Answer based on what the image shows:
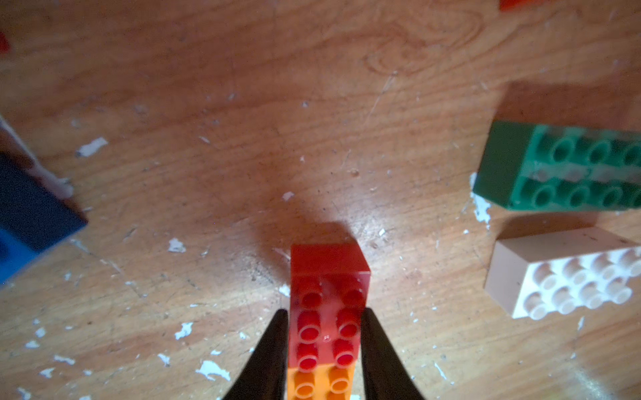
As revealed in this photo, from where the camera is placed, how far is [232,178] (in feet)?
0.284

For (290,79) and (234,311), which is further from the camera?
(234,311)

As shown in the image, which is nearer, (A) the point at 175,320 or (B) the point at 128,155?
(B) the point at 128,155

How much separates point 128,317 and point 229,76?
10.8 centimetres

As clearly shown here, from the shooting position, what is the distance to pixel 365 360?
0.084 meters

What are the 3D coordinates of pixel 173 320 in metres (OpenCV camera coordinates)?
(-0.070, 0.055, 0.104)

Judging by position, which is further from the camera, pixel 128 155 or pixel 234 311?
pixel 234 311

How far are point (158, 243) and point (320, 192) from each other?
0.069m

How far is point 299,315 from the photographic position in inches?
3.45

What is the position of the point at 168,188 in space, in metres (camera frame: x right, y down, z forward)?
(-0.059, -0.002, 0.084)

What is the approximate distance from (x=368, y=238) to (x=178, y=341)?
103 mm

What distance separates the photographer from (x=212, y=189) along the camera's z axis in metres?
0.087

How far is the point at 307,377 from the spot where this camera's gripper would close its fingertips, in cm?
2.6

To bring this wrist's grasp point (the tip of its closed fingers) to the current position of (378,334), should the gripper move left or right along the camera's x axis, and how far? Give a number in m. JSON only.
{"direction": "right", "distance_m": 0.019}

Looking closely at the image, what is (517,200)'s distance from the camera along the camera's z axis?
87 mm

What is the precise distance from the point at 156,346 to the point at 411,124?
15.1 centimetres

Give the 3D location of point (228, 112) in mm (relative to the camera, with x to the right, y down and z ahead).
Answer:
(-34, -27, 79)

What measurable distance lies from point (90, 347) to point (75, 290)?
0.101ft

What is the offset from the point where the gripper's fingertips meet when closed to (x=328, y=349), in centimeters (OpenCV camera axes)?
(0.2, 1.1, -0.1)

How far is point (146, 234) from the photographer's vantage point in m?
0.089

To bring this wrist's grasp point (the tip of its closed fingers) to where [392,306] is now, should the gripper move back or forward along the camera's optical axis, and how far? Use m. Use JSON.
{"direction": "forward", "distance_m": 0.027}

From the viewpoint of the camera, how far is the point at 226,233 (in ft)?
0.308

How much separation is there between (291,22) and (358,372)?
0.556 ft

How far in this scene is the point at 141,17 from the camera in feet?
0.219

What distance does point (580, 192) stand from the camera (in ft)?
0.291
